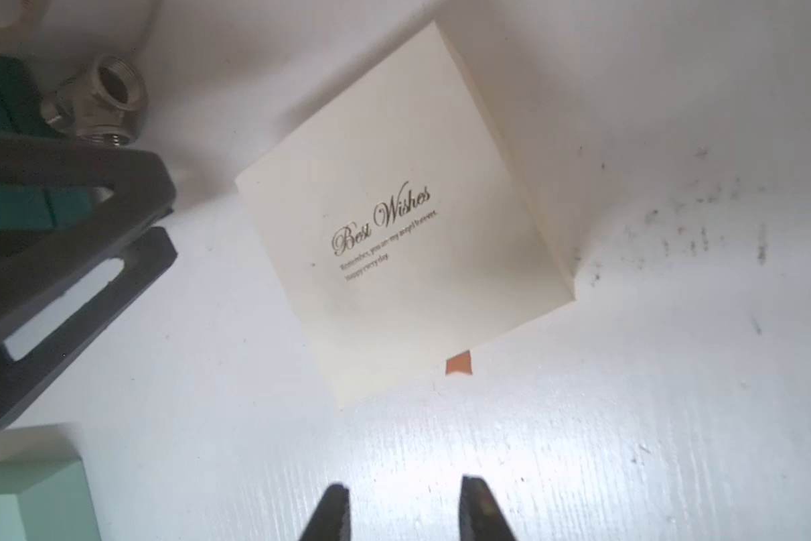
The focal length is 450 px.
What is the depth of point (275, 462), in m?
0.211
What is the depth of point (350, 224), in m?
0.150
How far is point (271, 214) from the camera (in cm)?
15.9
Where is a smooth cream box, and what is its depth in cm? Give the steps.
Pixel: (416, 263)
Endpoints: (334, 99), (459, 353)
Apparent size = √((459 - 334)² + (353 - 99)²) = 283 px
Actual size ≈ 8.6 cm
Distance = focal length × actual size / apparent size = 450 × 8.6 / 283 = 13.7 cm
